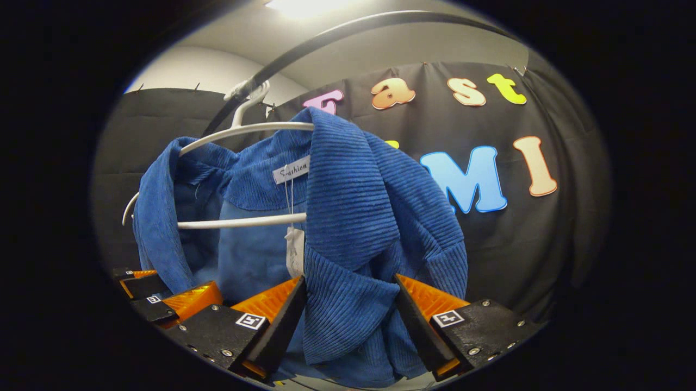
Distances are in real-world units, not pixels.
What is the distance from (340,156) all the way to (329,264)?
0.08 m

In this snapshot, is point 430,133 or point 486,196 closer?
point 486,196

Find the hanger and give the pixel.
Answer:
(244, 129)

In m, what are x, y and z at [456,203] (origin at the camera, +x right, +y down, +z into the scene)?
(0.392, 0.017, 0.558)

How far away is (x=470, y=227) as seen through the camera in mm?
517

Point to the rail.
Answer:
[326,38]

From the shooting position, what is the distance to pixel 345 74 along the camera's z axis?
185.2 centimetres

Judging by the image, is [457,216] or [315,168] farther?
[457,216]

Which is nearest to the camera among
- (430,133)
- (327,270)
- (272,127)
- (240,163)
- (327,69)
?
(327,270)

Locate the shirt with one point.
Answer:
(359, 217)

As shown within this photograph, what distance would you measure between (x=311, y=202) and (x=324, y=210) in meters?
0.01

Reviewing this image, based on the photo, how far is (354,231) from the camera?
111 millimetres

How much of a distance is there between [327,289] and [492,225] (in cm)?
65.1

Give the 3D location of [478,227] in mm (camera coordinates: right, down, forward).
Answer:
(466, 118, 502)

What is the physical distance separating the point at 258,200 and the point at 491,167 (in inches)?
28.77

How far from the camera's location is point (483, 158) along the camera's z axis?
51.2 centimetres

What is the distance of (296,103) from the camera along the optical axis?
0.95m

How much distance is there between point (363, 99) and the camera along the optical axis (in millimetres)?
778

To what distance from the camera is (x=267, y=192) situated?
161mm

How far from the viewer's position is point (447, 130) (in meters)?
0.59
